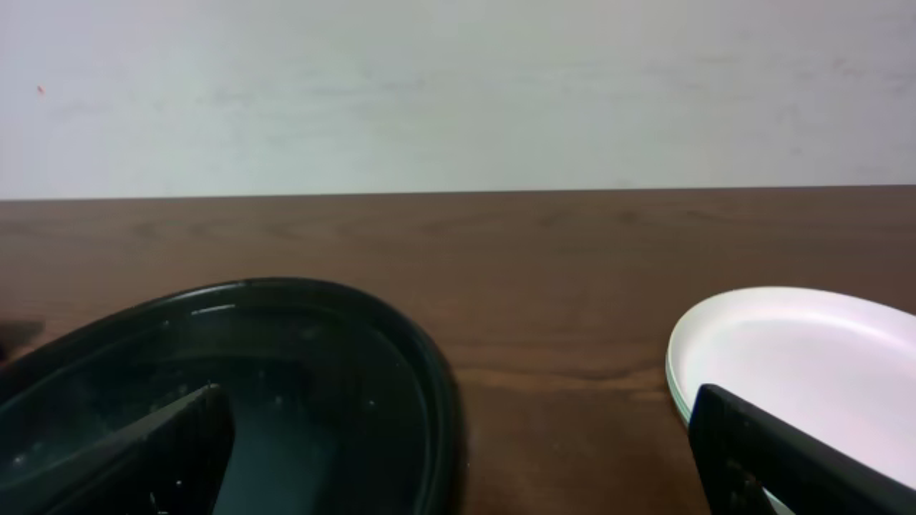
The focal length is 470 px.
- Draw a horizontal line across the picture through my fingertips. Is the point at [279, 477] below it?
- Yes.
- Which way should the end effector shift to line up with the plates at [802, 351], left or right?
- The answer is right.
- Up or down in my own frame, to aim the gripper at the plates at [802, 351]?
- Shift down.
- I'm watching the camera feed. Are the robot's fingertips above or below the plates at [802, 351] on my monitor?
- The robot's fingertips appear below the plates at [802, 351] in the image.
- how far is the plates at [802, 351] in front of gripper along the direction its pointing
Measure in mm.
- Estimated 188 mm.
